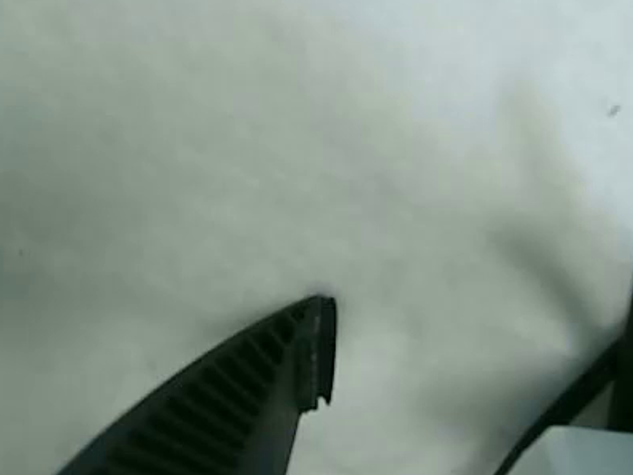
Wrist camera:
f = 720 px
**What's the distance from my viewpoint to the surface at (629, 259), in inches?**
approx. 4.7 in

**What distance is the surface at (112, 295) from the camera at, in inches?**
approx. 5.2 in

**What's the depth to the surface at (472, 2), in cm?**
approx. 10.5 cm

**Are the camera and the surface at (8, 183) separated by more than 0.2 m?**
no

